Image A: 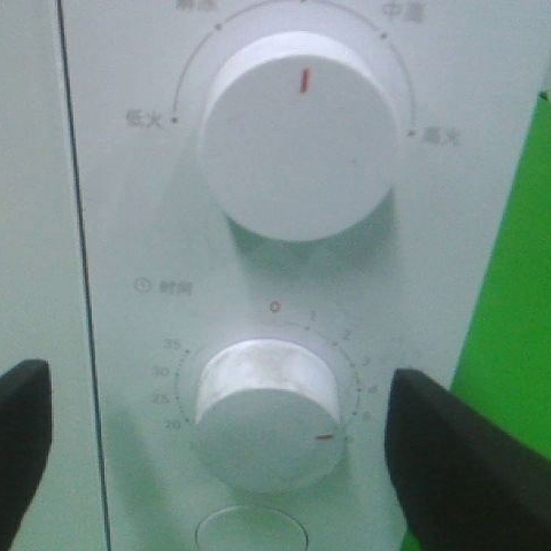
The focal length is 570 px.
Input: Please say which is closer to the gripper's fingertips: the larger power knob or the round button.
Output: The larger power knob.
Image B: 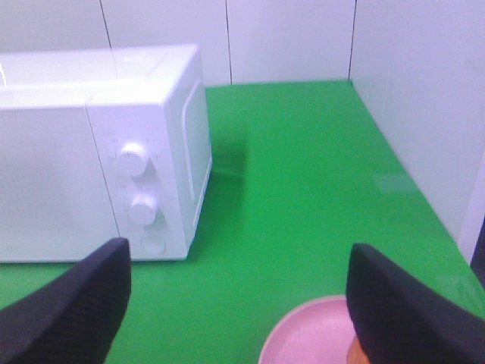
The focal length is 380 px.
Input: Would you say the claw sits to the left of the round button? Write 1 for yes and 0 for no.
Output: 0
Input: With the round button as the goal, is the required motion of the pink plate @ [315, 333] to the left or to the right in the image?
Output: Left.
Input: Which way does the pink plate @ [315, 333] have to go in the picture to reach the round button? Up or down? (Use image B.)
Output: Up.
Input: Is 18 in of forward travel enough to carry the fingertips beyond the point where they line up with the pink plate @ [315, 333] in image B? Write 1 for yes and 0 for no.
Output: 1
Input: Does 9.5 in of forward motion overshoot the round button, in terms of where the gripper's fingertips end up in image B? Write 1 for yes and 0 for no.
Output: 0
